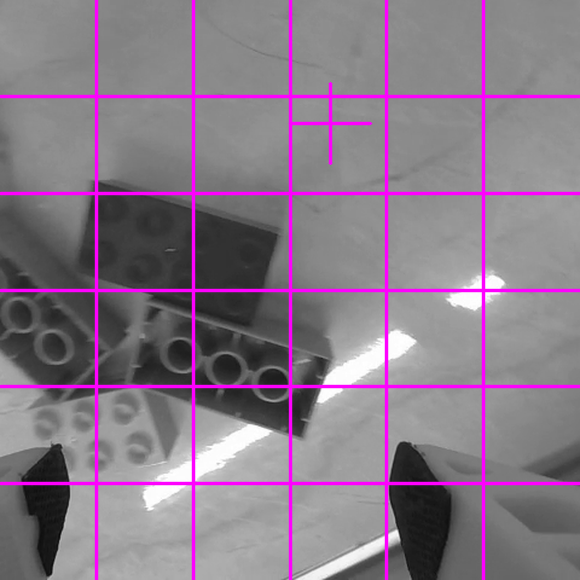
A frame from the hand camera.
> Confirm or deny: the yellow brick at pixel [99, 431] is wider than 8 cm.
No
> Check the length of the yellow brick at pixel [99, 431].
~5.1 cm
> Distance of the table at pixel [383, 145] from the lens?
~15.4 cm
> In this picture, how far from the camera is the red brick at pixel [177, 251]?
~15.4 cm
